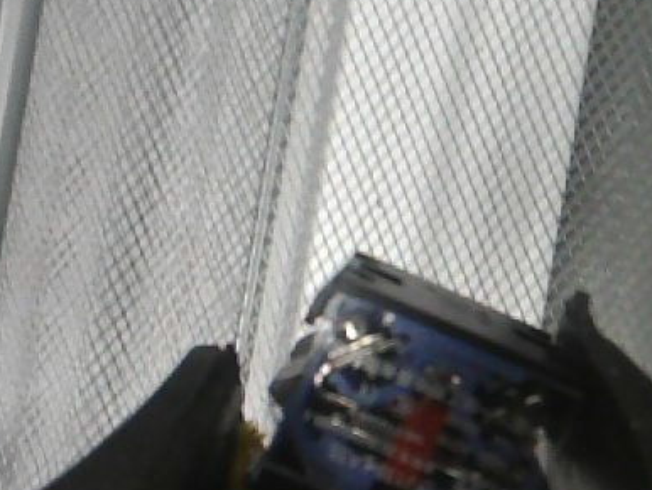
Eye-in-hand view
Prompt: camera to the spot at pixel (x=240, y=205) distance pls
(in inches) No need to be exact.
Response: About 12 inches.

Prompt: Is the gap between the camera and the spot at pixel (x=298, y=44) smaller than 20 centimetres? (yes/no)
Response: No.

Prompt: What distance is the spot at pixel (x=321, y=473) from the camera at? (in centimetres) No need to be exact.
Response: About 11 centimetres.

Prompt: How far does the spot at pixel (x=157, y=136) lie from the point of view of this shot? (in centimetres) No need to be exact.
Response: About 31 centimetres.

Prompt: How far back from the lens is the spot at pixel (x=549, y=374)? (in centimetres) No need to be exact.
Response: About 11 centimetres.

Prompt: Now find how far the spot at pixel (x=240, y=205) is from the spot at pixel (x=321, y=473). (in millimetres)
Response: About 208 millimetres.

